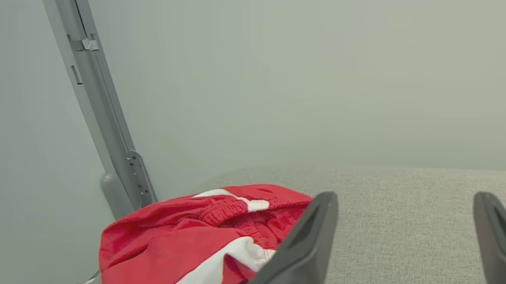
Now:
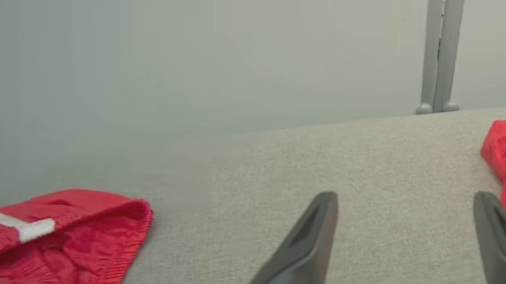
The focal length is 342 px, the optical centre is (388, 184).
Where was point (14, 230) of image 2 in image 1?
[243, 202]
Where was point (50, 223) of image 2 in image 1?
[266, 203]
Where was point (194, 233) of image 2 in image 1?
[360, 232]
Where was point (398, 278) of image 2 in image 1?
out of view
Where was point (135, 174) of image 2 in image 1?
[310, 183]
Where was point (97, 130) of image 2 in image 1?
[259, 148]
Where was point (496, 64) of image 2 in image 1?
out of view
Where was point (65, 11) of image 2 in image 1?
[265, 56]
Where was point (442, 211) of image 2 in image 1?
out of view
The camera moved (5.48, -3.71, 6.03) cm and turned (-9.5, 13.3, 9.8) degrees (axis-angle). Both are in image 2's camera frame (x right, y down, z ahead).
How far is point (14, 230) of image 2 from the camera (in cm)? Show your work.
In image 1: (243, 202)
Lens distortion: too large to triangulate
Estimated depth ≈ 23.1 cm
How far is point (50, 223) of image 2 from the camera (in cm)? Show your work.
In image 1: (266, 203)
Lens distortion: too large to triangulate
Estimated depth ≈ 24.3 cm
